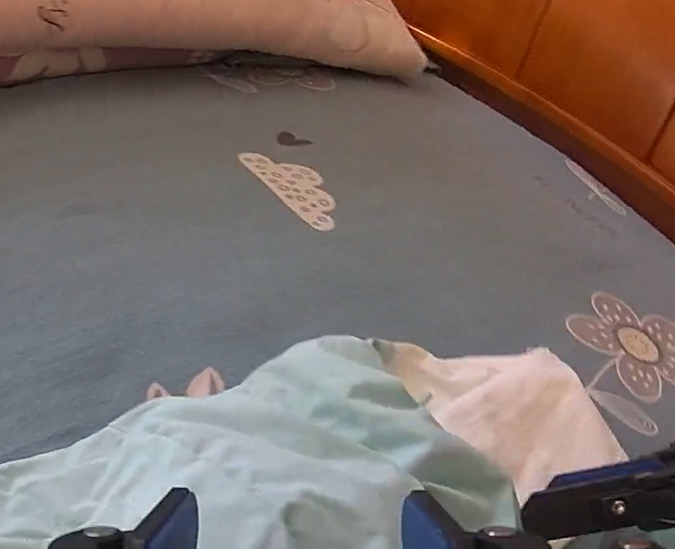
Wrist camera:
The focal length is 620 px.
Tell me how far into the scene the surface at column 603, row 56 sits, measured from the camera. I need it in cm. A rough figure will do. approximately 84 cm
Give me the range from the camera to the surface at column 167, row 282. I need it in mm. approximately 427 mm
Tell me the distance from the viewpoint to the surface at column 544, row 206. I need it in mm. approximately 727 mm
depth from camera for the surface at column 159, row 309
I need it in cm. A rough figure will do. approximately 40 cm
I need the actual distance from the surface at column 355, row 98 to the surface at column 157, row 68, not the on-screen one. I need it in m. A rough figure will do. approximately 0.27 m
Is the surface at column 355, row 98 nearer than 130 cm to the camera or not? yes
